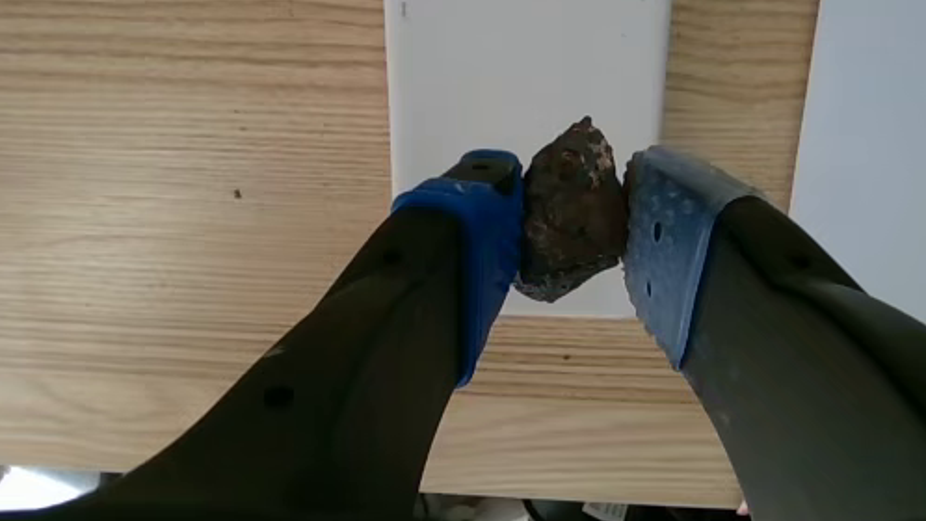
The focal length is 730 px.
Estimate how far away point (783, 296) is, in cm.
9.3
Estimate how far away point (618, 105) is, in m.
0.16
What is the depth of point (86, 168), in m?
0.18
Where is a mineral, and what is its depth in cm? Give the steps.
Position in the image: (571, 207)
Endpoints: (568, 292), (583, 120)
Apparent size = sqrt((583 - 568)^2 + (292 - 120)^2) = 173 px
Real size ≈ 3.3 cm
Distance from the camera = focal length * real size / apparent size = 730 * 3.3 / 173 = 13.9 cm
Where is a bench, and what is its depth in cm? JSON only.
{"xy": [129, 0], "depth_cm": 17.0}
